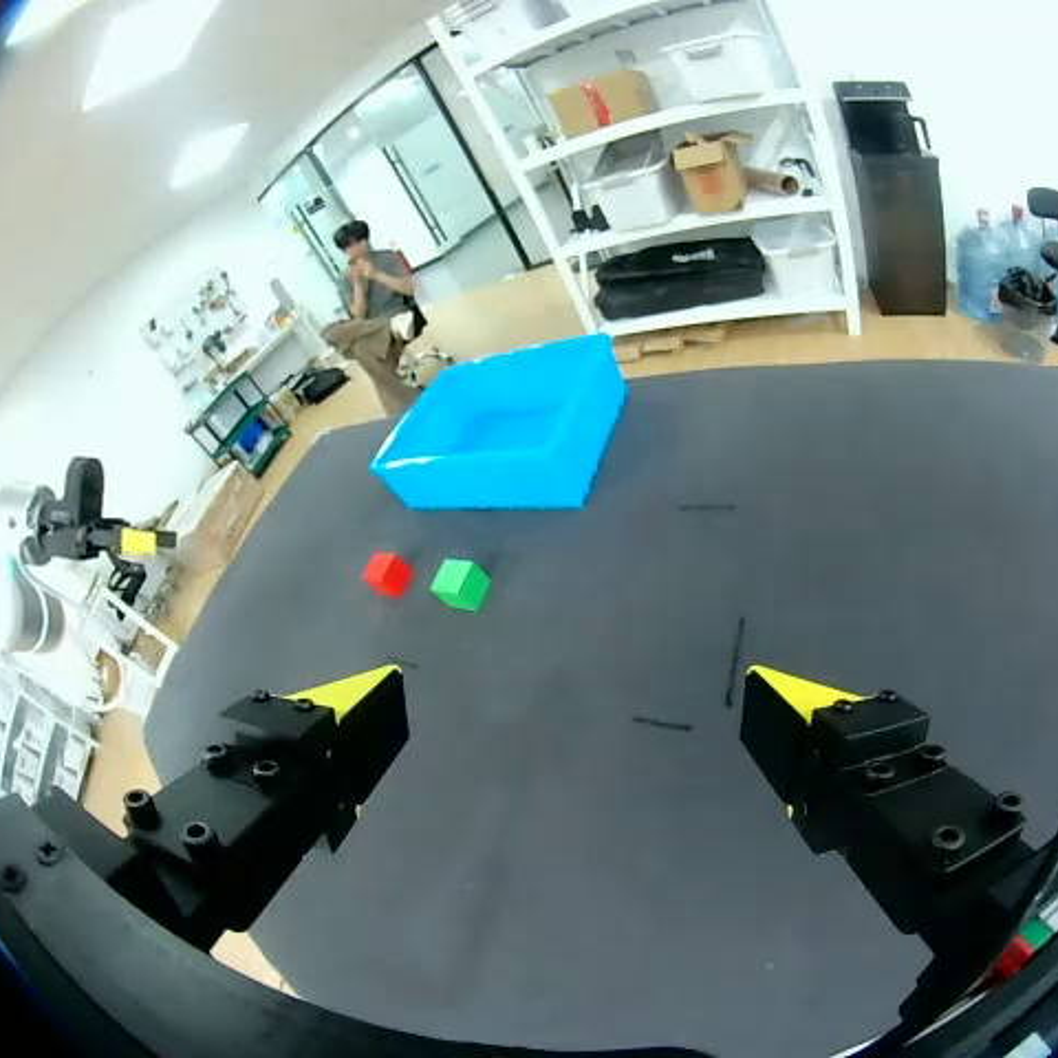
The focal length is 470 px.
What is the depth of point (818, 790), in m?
0.067
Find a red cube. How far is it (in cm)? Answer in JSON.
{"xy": [386, 571], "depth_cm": 39.7}
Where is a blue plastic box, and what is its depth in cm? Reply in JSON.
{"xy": [510, 430], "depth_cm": 51.4}
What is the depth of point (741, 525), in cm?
32.1
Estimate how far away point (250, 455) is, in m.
3.339
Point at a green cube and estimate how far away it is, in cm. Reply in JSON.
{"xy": [461, 583], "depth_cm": 35.1}
